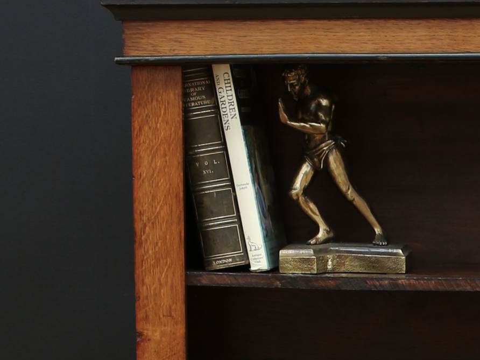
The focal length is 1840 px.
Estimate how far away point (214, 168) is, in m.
2.09
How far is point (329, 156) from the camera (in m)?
2.14
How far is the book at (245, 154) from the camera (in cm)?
208.7
